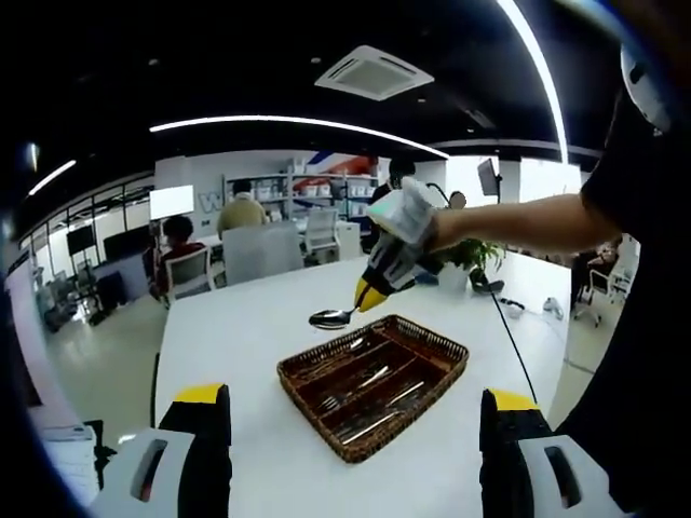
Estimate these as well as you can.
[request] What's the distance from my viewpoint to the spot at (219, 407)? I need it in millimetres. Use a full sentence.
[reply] The distance from the camera to the spot at (219, 407) is 73 mm.
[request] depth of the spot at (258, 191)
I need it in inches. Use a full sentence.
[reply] Seen from the camera, the spot at (258, 191) lies at a depth of 160.4 in.
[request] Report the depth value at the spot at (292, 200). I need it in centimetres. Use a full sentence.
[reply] Relative to the camera, the spot at (292, 200) sits at a depth of 437.3 cm.
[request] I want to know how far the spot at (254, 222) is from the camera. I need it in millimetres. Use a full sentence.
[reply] From where the picture was taken, the spot at (254, 222) is about 1864 mm away.
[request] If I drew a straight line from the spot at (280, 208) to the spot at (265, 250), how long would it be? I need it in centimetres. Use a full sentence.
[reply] In the real scene, the spot at (280, 208) and the spot at (265, 250) are separated by 367.3 cm, point to point.
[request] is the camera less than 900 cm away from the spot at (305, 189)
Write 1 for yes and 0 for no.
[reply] 1
